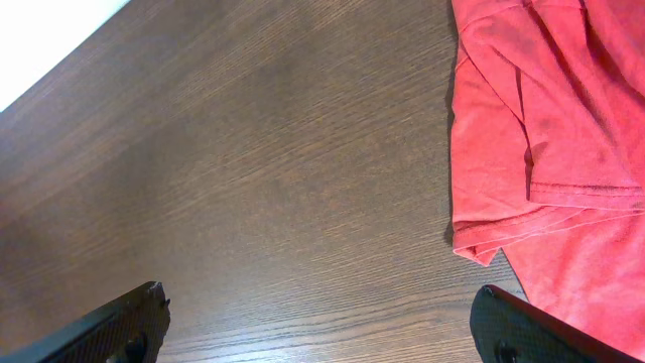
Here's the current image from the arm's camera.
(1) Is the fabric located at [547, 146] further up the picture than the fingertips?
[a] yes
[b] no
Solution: [a] yes
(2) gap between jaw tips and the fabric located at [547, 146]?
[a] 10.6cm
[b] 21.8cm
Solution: [b] 21.8cm
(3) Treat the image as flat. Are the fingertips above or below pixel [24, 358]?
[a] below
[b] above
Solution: [b] above
